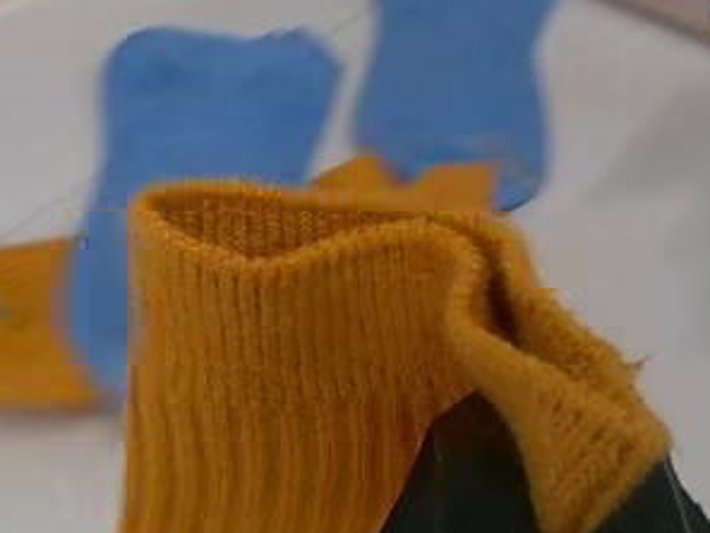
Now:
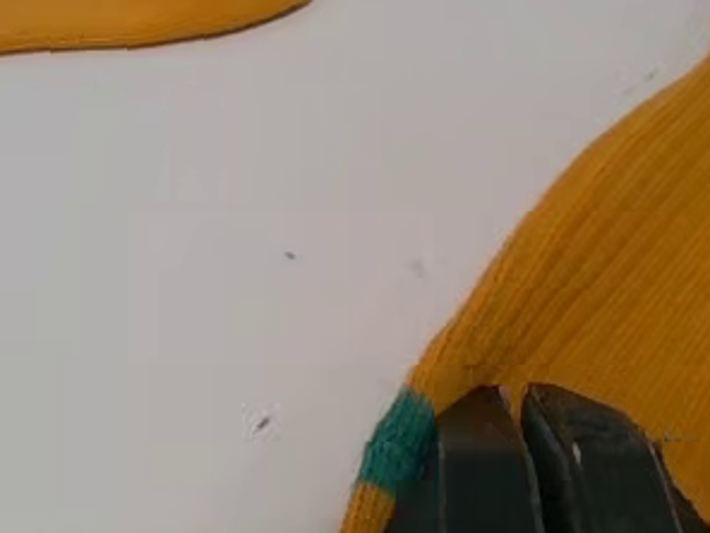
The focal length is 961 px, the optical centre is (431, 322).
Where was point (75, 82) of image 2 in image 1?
hidden
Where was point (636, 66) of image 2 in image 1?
[679, 367]
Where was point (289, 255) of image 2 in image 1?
hidden
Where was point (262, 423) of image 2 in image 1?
out of view
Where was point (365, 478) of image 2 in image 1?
out of view
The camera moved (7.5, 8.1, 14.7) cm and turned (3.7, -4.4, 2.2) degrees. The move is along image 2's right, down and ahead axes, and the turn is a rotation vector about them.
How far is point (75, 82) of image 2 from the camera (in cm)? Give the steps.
Match in image 1: hidden, so can't triangulate
Estimated depth ~ 16.4 cm
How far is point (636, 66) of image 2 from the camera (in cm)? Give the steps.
Match in image 1: (679, 367)
Lens distortion: small
Without the rotation = (679, 367) rotated by (-3.7, 4.4, -2.2) degrees = (764, 420)
Disparity in y = 420 - 66 = 354 px
Pixels from centre = 420 - 322 = 98 px
Depth = (focal length * move down - pixels from centre * move ahead) / disparity = (961 * 8.1 - 98 * 14.7) / 354 = (7784.1 - 1440.6) / 354 = 6343.5 / 354 = 17.9 cm
